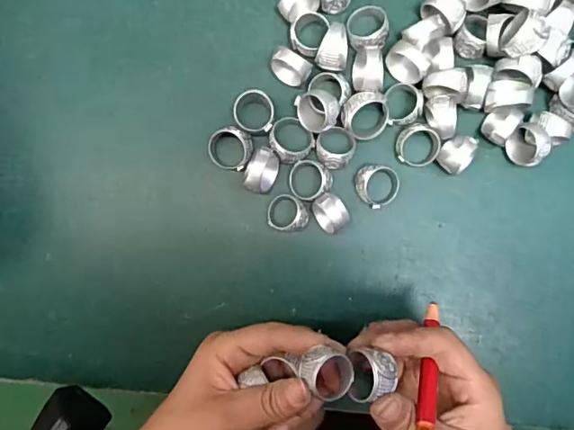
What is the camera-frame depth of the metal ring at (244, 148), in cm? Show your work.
Edge pixels: (207, 148), (253, 148)
Physical size parallel to the image plane ≈ 2.8 cm
Apparent size = 253 - 207 = 46 px
Focal length ≈ 510 px
Depth = focal length × physical size / apparent size = 510 × 2.8 / 46 = 31.0 cm
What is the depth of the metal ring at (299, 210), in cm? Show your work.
Edge pixels: (266, 213), (309, 213)
Physical size parallel to the image plane ≈ 2.6 cm
Apparent size = 309 - 266 = 43 px
Depth = focal length × physical size / apparent size = 510 × 2.6 / 43 = 30.8 cm
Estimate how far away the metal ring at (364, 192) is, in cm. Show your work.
Edge pixels: (354, 186), (400, 186)
Physical size parallel to the image plane ≈ 2.8 cm
Apparent size = 400 - 354 = 46 px
Depth = focal length × physical size / apparent size = 510 × 2.8 / 46 = 31.0 cm
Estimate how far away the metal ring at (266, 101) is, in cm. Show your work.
Edge pixels: (254, 88), (254, 134)
Physical size parallel to the image plane ≈ 2.9 cm
Apparent size = 134 - 88 = 46 px
Depth = focal length × physical size / apparent size = 510 × 2.9 / 46 = 32.2 cm
